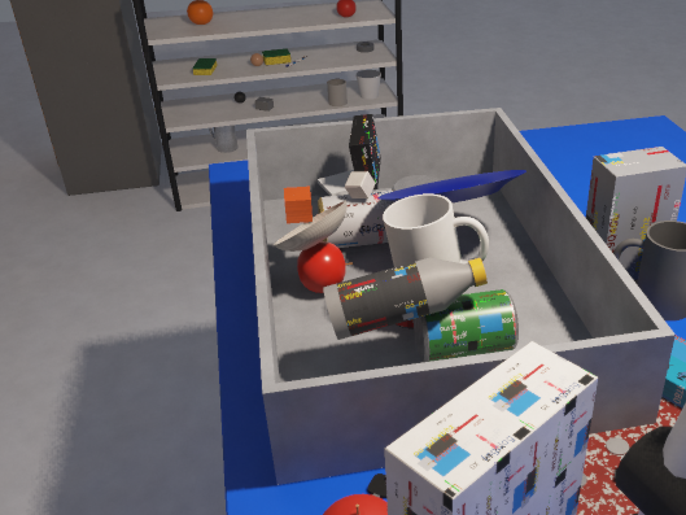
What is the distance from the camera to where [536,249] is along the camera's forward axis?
1102 millimetres

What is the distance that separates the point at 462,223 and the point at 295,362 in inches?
9.97

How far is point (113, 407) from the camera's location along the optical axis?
198.5 centimetres

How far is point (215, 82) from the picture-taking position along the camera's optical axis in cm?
262.1

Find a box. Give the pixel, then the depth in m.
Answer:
(633, 197), 0.945 m

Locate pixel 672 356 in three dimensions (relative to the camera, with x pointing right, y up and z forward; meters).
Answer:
(0.370, -0.111, 0.851)

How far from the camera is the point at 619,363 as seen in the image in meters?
0.751

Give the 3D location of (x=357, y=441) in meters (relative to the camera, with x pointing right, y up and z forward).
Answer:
(0.014, -0.178, 0.759)

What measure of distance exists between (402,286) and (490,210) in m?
0.421

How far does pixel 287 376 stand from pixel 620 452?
376mm

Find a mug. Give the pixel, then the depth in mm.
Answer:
(668, 266), 913 mm

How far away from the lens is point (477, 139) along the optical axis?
4.125 ft

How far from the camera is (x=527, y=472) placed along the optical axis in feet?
1.732

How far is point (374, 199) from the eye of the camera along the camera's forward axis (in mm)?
1102

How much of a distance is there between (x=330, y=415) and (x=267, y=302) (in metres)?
0.152

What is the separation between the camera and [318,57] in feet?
9.070

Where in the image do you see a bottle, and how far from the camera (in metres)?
(400, 295), 0.829 metres
